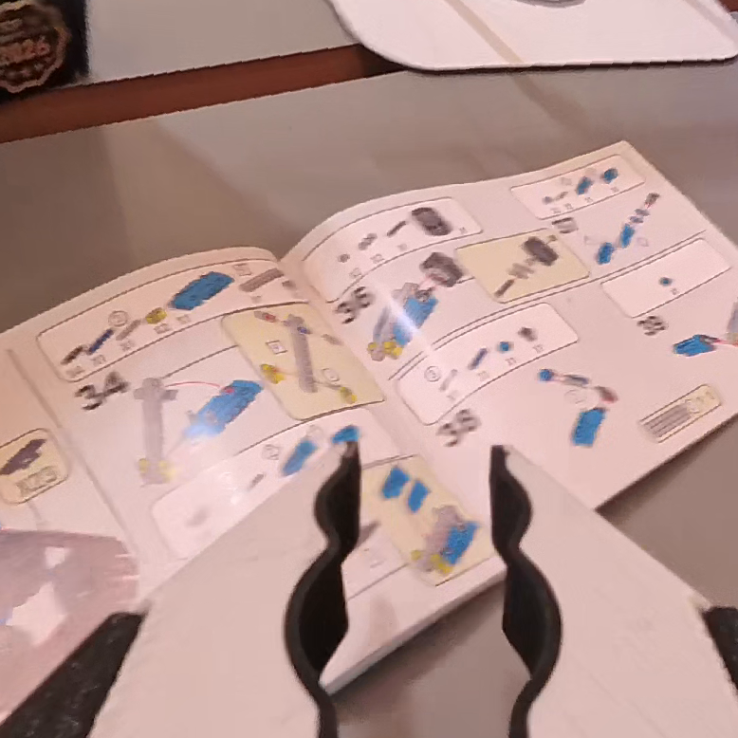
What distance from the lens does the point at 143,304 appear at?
224 millimetres

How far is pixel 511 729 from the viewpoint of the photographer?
6.92 inches

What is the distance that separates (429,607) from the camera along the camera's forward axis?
17.9cm

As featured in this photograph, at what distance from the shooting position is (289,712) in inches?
2.93
